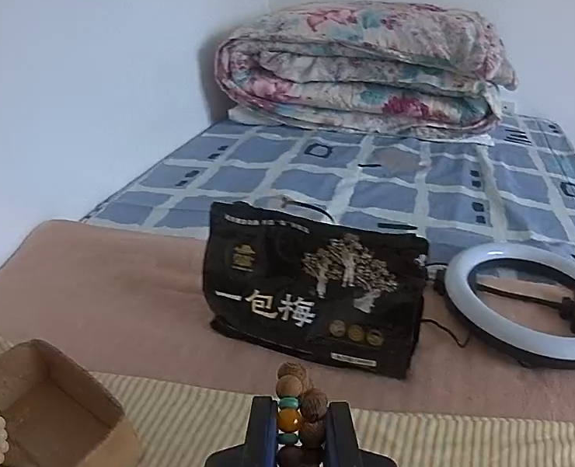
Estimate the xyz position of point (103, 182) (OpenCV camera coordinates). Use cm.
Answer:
(-37.0, -11.0, 91.8)

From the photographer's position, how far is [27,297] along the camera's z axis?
60.4cm

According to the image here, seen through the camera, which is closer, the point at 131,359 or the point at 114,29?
the point at 131,359

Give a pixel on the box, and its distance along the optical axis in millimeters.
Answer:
(102, 447), 335 millimeters

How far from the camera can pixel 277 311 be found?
502mm

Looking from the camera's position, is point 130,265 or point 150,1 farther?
point 150,1

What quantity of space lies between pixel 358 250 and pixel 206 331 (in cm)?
21.2

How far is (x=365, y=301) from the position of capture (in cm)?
46.0

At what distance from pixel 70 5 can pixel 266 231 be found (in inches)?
23.59

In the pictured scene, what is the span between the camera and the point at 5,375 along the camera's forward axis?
41.9 centimetres

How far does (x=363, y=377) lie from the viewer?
479 millimetres

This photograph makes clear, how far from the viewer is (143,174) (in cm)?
103.7

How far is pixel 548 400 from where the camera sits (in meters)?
0.427

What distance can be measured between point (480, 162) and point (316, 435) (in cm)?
103.7

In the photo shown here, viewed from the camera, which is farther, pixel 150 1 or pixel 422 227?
pixel 150 1

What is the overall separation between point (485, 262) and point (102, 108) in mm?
744

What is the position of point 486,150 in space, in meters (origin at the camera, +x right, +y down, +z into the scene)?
(0.496, -0.218, 1.118)

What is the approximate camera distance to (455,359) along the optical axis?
49.2 cm

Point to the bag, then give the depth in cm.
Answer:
(316,301), 48.5 cm
